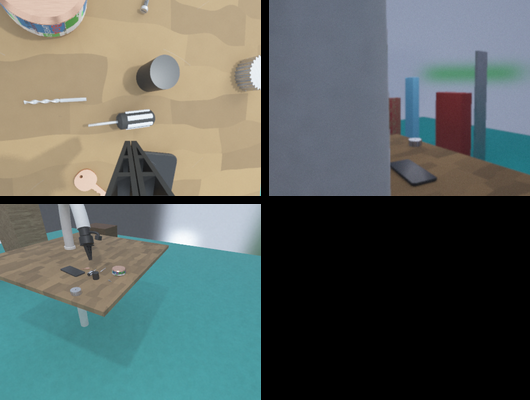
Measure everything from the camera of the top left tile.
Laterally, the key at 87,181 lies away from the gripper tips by 1.8 inches to the left.
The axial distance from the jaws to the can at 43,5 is 2.5 inches.
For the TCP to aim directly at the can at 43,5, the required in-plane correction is 2.9 inches to the left and 4.2 inches up.
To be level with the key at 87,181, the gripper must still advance 1.6 inches.
